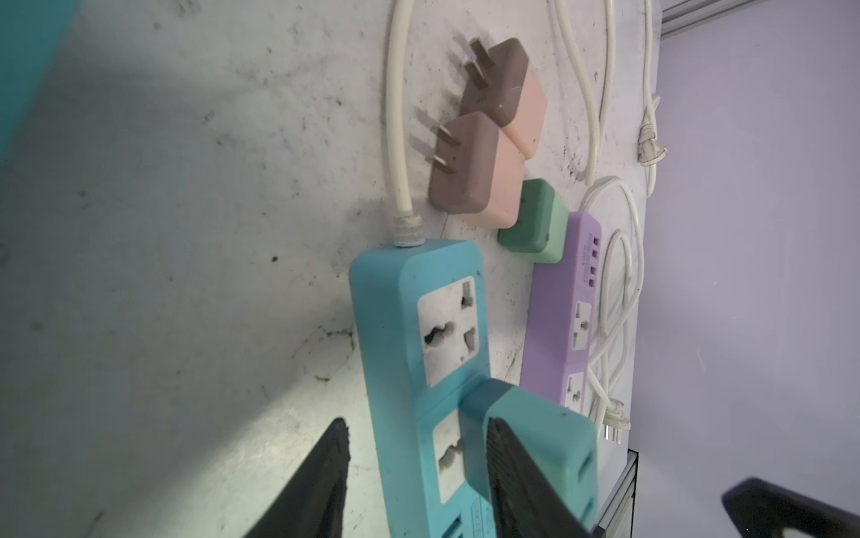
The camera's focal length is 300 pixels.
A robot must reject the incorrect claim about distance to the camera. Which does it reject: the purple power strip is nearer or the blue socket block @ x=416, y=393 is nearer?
the purple power strip is nearer
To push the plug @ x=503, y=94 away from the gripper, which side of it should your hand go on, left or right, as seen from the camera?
left
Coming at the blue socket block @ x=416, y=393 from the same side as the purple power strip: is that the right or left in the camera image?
right
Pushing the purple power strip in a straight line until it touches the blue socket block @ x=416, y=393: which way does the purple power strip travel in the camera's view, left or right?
left
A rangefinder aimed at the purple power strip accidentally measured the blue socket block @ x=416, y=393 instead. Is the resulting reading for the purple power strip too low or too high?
too low
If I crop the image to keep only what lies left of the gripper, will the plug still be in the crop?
no
